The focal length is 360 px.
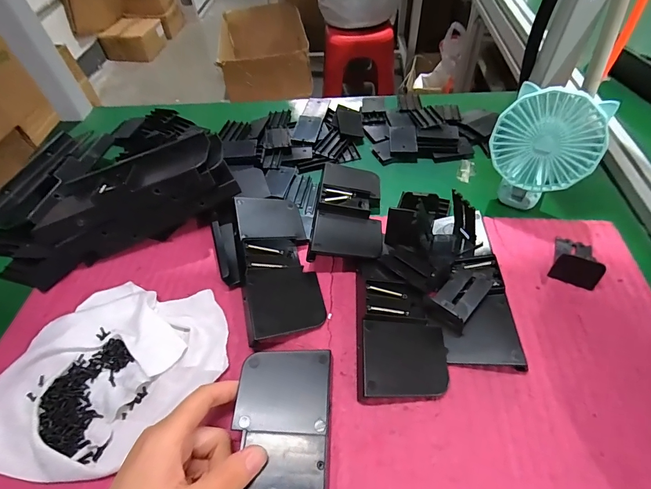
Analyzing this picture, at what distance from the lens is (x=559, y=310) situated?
332mm

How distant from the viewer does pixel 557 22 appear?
18.34 inches

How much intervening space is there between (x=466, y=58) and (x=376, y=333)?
1.067 meters

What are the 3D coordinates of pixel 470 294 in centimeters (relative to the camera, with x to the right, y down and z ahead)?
(13.0, 4.5, 32.2)

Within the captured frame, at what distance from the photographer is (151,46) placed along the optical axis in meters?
2.188

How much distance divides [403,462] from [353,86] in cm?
207.8

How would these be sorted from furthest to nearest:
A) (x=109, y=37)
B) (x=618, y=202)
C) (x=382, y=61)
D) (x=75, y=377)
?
(x=109, y=37) > (x=382, y=61) > (x=618, y=202) > (x=75, y=377)

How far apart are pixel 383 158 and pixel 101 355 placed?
38.6 centimetres

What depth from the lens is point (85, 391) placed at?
1.010 ft

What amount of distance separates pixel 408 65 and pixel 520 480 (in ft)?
6.296

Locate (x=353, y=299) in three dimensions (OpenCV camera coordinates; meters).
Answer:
(0.027, 0.054, 0.351)

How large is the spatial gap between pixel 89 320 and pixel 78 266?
0.257ft

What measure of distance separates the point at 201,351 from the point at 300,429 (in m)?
0.117

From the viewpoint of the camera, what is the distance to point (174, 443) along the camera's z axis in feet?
0.749

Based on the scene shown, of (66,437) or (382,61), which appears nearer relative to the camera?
(66,437)

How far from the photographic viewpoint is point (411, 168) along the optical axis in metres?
0.475

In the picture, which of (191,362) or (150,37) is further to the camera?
(150,37)

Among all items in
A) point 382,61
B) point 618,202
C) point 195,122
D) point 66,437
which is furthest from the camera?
point 382,61

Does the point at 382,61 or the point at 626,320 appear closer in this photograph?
the point at 626,320

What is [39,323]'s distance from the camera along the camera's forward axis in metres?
0.350

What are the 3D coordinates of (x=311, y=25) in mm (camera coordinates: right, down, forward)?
(-92, -1470, 2422)

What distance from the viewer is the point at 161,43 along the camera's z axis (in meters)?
2.281

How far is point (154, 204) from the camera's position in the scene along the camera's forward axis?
372 mm
